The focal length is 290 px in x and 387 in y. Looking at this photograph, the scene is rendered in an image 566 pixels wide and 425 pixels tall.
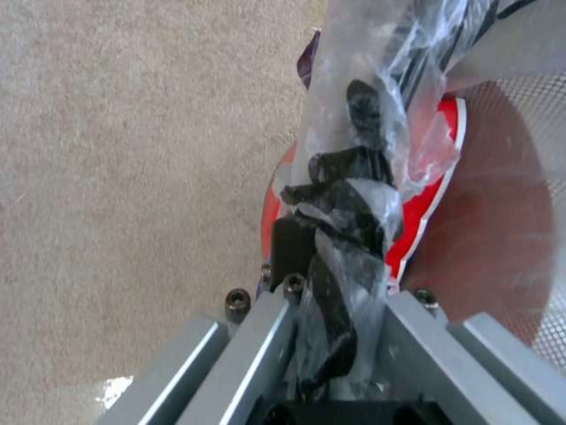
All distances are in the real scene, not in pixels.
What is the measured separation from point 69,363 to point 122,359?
54mm

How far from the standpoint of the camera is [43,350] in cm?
32.1

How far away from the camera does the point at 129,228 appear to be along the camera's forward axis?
1.212 ft

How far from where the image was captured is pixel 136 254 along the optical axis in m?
0.366

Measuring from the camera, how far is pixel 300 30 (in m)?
0.513

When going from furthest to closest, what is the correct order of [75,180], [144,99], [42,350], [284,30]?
[284,30] → [144,99] → [75,180] → [42,350]

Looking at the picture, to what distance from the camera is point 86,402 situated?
1.081 feet

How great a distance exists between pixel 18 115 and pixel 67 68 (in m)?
0.073

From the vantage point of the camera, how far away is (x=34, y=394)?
31.6 cm

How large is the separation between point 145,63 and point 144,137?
0.089 m

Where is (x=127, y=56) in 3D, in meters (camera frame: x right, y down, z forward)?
(-0.223, -0.168, 0.413)

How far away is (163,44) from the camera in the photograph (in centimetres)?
43.3

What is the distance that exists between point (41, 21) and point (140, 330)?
0.343m

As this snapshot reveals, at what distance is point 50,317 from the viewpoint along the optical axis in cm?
32.8

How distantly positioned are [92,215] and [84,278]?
59mm

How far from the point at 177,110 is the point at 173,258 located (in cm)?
16.1

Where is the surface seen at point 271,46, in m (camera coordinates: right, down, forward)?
(-0.018, -0.210, 0.488)

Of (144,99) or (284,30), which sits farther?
(284,30)

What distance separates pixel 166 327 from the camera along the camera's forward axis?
1.190 feet

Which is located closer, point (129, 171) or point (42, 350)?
point (42, 350)

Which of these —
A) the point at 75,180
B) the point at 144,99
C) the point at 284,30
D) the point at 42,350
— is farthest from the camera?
the point at 284,30

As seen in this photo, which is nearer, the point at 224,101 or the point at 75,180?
the point at 75,180

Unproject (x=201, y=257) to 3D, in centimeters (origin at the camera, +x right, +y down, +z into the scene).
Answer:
(-10.8, 4.5, 38.8)
